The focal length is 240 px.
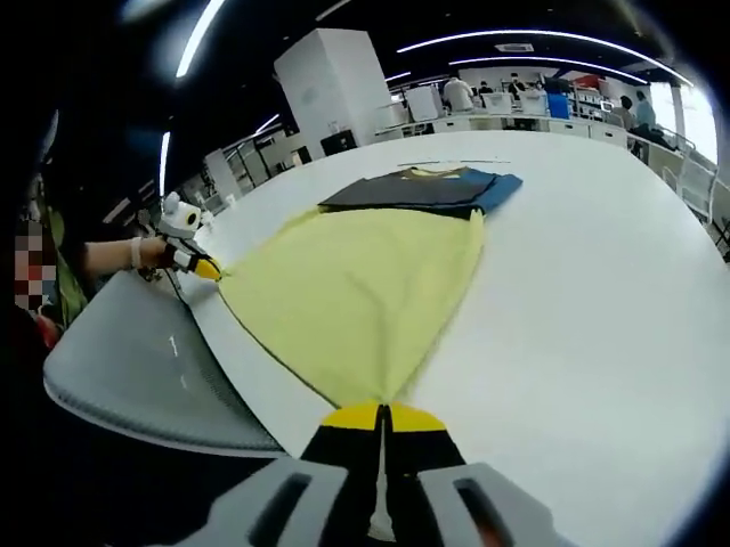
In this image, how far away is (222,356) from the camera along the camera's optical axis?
0.203 m

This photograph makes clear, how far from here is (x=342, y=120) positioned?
7.490ft

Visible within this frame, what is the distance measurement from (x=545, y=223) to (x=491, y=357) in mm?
178

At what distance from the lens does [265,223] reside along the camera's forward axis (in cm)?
52.8

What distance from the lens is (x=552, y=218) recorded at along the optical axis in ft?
0.696

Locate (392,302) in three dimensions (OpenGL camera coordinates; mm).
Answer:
(10, -9, -186)

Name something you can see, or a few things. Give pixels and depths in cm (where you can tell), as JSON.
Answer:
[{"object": "grey mesh chair", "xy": [137, 359]}, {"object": "garment", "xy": [354, 291], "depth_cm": 21.0}, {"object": "table", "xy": [593, 296]}, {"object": "template", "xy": [428, 188], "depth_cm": 34.8}]

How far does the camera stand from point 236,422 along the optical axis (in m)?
0.134

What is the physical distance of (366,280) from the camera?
0.713ft

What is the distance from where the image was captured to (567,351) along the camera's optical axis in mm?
110

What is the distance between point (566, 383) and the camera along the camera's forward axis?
0.097 m

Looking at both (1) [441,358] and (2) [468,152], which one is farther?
(2) [468,152]

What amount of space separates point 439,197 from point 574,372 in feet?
0.883

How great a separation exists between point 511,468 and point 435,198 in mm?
310

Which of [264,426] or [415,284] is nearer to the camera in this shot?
[264,426]

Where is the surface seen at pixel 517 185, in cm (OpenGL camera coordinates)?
(20.4, 15.8, -29.1)

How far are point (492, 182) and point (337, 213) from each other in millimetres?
254

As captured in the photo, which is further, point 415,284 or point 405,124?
point 405,124
